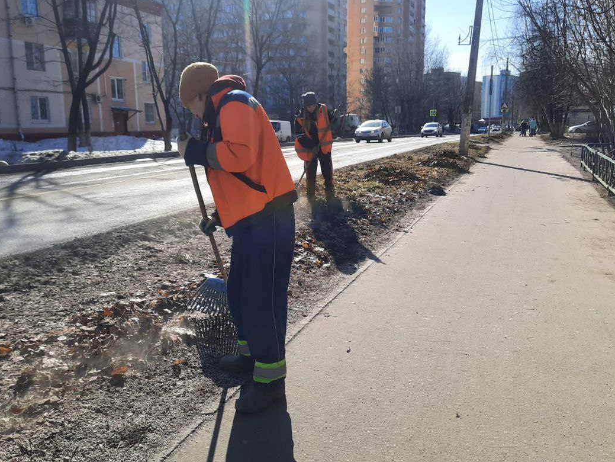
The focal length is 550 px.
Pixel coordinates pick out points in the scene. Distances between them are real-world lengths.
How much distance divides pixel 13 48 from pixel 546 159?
27244mm

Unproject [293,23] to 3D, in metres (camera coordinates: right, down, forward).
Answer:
(-1.61, -24.30, 64.06)

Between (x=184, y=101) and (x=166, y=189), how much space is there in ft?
28.0

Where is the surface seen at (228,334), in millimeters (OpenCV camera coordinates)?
(-575, 748, 3969)

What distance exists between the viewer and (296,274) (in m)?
5.48

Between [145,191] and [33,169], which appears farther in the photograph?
[33,169]

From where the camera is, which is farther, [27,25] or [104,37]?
[104,37]

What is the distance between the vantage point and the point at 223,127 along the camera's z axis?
110 inches

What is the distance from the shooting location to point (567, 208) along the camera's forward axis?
396 inches

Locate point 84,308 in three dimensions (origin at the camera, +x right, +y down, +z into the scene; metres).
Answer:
(-1.75, 0.61, 4.28)

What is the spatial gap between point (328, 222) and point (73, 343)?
469 cm

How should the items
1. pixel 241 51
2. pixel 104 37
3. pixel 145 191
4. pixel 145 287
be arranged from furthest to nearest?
pixel 241 51 > pixel 104 37 > pixel 145 191 > pixel 145 287

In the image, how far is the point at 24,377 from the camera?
124 inches

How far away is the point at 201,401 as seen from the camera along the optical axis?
10.1ft

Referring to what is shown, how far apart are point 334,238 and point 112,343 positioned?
3.80 m

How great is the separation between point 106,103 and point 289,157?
20.2m

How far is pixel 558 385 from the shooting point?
10.9 feet

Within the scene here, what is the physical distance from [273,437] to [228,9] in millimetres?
71634

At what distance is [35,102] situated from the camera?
3075 centimetres

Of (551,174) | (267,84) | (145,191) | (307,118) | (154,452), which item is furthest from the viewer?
(267,84)

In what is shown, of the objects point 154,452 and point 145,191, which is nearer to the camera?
point 154,452

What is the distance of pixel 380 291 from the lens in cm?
510

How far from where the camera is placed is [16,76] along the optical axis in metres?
29.3
